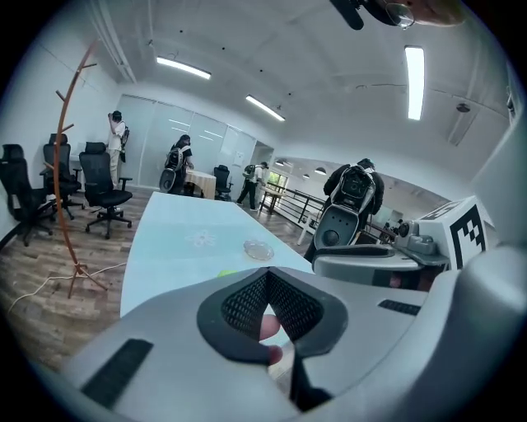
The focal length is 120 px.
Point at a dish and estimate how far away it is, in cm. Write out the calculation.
Pixel: (258, 250)
Opposite edges: (244, 246), (273, 254)
Size in pixels = sqrt((273 - 244)^2 + (254 - 246)^2) = 30 px
True size ≈ 15.4 cm
Depth = focal length * true size / size in pixels = 120 * 15.4 / 30 = 61.6 cm
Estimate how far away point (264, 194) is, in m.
4.328
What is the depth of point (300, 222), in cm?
389.3
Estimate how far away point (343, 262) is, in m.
0.104
